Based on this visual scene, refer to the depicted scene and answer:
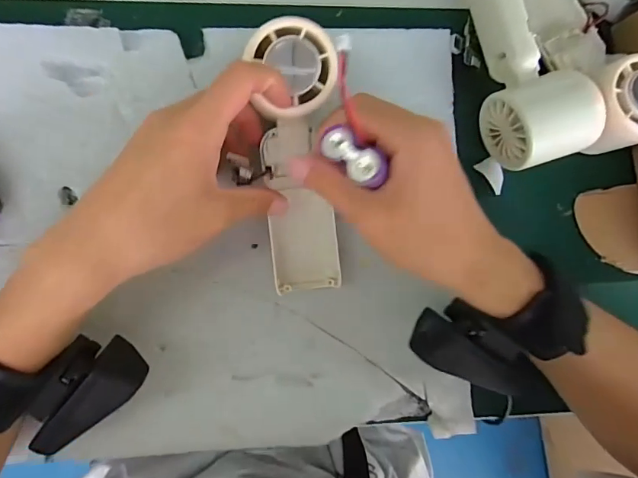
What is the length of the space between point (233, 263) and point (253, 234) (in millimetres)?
24

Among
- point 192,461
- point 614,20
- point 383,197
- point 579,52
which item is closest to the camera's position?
point 383,197

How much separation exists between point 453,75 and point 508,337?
180 millimetres

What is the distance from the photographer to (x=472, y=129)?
1.072ft

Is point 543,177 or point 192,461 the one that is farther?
point 192,461

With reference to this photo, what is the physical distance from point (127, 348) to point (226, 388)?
0.072 metres

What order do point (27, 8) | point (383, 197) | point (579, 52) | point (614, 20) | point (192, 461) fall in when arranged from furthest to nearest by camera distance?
point (192, 461)
point (614, 20)
point (579, 52)
point (27, 8)
point (383, 197)

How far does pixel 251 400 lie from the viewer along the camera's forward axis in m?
0.291

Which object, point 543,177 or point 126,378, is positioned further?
point 543,177

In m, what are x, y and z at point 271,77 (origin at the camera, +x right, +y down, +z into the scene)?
(-0.025, -0.085, 0.221)

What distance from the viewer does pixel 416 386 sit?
316 mm

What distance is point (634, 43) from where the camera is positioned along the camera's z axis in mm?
328

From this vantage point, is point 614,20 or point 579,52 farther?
point 614,20

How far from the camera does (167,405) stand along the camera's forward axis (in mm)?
282

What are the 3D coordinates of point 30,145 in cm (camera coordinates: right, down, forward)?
(-19.0, -6.1, 26.8)

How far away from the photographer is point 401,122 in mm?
228

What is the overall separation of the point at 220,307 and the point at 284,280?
0.048 meters

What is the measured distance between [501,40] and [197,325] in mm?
278

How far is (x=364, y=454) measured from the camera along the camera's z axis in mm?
424

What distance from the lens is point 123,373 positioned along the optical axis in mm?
239

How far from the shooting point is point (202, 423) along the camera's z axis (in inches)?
11.22

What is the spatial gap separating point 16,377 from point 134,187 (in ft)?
0.347

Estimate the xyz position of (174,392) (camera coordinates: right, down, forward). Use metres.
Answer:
(-0.094, 0.098, 0.284)
